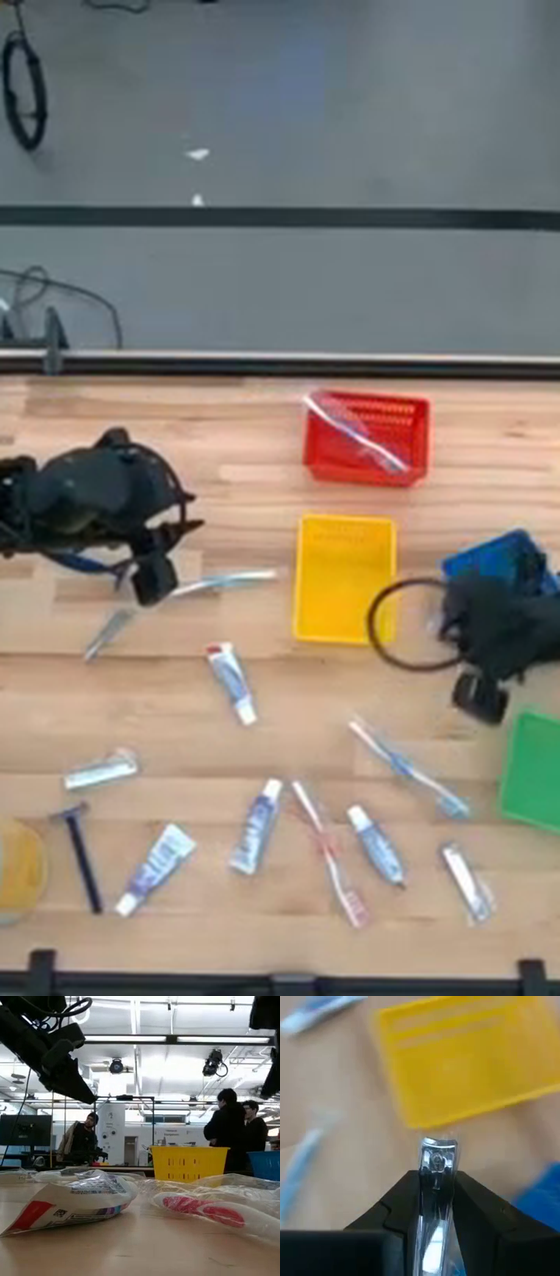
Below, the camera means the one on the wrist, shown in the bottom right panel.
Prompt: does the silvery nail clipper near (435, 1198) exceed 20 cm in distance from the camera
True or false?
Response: false

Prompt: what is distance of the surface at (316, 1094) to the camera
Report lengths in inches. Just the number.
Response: 10.1

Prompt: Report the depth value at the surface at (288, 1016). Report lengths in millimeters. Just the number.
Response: 256

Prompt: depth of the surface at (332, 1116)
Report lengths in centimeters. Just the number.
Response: 25.1

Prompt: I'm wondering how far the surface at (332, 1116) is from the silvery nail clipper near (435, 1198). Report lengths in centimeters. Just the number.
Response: 17.8

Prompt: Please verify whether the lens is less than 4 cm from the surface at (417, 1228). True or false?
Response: false

